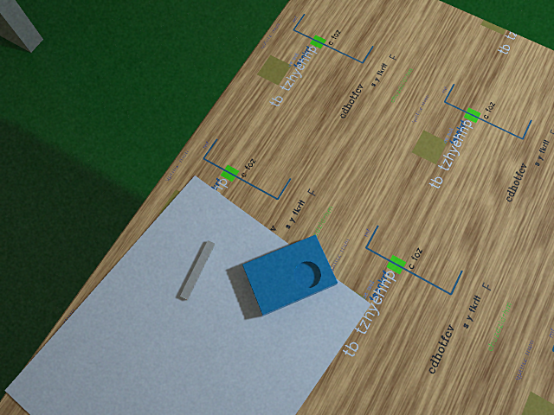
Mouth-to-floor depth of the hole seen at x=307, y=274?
0.5 centimetres
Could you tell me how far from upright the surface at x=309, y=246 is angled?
90 degrees
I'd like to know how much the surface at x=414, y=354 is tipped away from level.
0 degrees
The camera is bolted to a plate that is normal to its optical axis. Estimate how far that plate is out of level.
19 degrees
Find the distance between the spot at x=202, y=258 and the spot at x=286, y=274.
9.4 centimetres
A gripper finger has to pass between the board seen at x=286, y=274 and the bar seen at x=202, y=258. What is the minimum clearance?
3.9 centimetres
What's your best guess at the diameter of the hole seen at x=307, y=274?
2.9 centimetres
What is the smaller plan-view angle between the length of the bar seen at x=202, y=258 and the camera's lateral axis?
67 degrees
